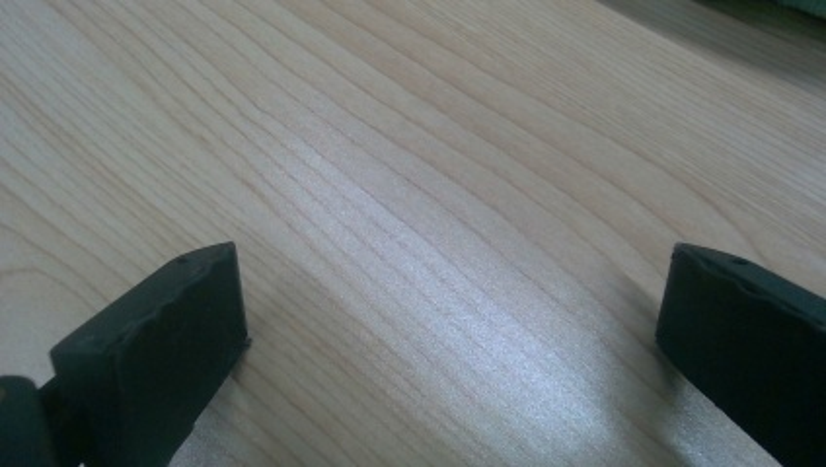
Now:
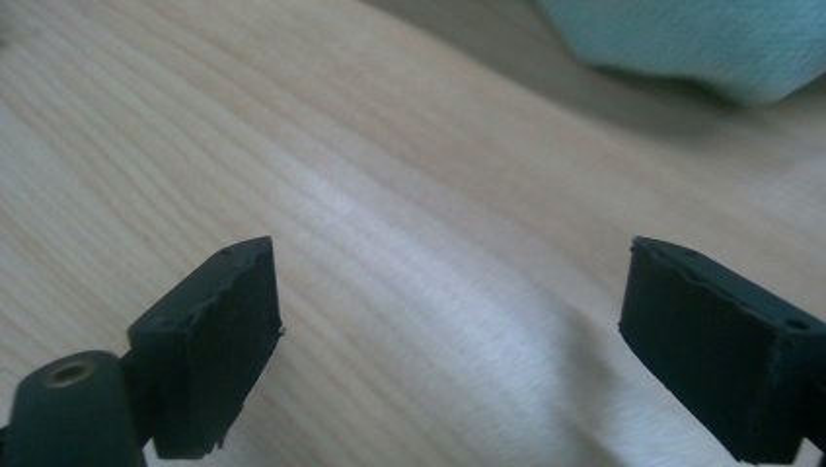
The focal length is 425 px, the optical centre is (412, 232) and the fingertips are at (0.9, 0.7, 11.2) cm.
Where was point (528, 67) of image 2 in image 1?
out of view
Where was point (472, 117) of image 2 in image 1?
[569, 39]
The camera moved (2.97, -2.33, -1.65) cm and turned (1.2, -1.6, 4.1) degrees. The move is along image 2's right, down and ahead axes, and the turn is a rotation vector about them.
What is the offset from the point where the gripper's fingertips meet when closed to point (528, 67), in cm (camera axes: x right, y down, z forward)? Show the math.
Match in image 1: out of view, so can't triangulate
Estimated depth ≈ 16.6 cm
Right of the camera = (x - centre x) · depth / focal length = (528 - 412) · 16.6 / 425 = 4.5 cm
Down from the camera = (y - centre y) · depth / focal length = (67 - 232) · 16.6 / 425 = -6.4 cm
Offset = (right, down, depth) - fingertips = (4.5, -6.4, 16.6) - (0.9, 0.7, 11.2) = (3.6, -7.1, 5.4) cm
Would the fingertips close on that exact spot? no
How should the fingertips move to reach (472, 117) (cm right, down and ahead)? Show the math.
Match in image 1: (569, 39)
Lens distortion: small
Without the rotation = (569, 39) rotated by (-1.2, 1.6, -4.1) degrees = (567, 37)
Parallax in x = 567 - 472 = 95 px
Pixels from centre = 567 - 412 = 155 px
Depth = (focal length · move right - pixels from centre · move ahead) / parallax = (425 · 2.97 - 155 · (-1.65)) / 95 = (1262.25 - (-255.75)) / 95 = 1518 / 95 = 16.0 cm
Right of the camera = (x - centre x) · depth / focal length = (472 - 412) · 16.0 / 425 = 2.3 cm
Down from the camera = (y - centre y) · depth / focal length = (117 - 232) · 16.0 / 425 = -4.3 cm
Offset = (right, down, depth) - fingertips = (2.3, -4.3, 16.0) - (0.9, 0.7, 11.2) = (1.4, -5.0, 4.8) cm
Would the fingertips close on that exact spot? no
